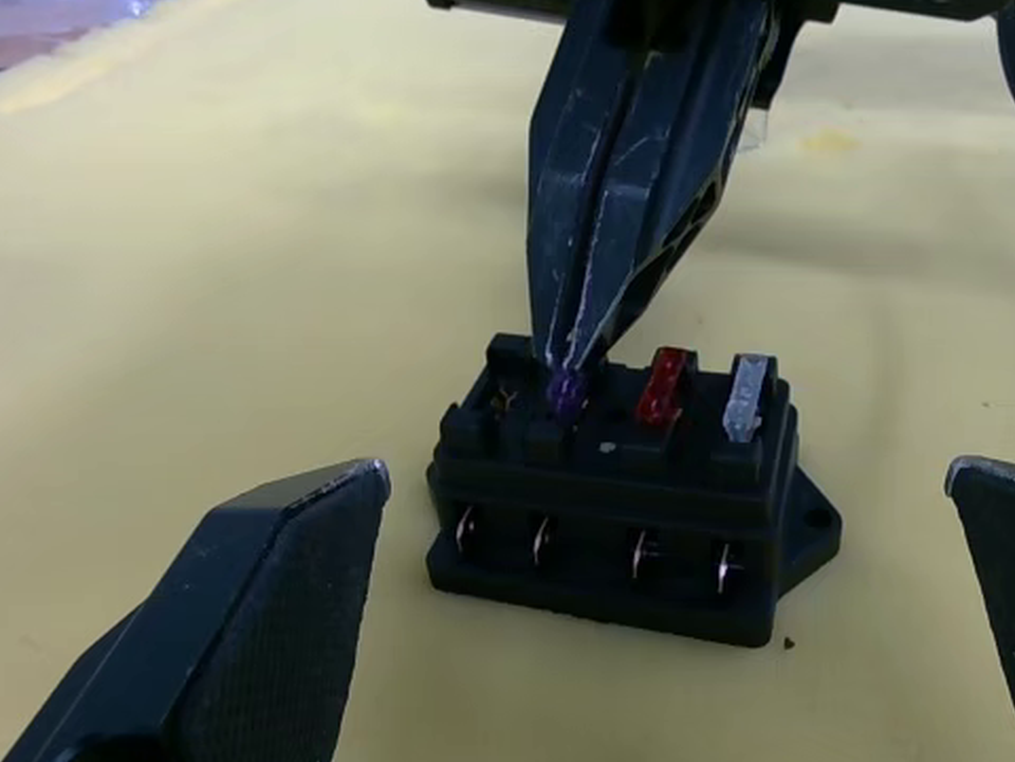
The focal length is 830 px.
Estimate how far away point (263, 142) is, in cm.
30.6
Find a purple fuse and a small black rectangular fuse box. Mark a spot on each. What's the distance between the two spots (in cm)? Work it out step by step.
Purple fuse: at (565, 392), depth ≈ 14.3 cm
Small black rectangular fuse box: at (673, 530), depth ≈ 13.9 cm
Gap in the image plane ≈ 2.9 cm
Depth gap = 14.3 − 13.9 = 0.4 cm
Total distance = √(gap in the image plane² + depth gap²) = √(2.9² + 0.4²) = 2.9 cm
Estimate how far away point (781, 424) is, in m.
0.144
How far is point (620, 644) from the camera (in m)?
0.147
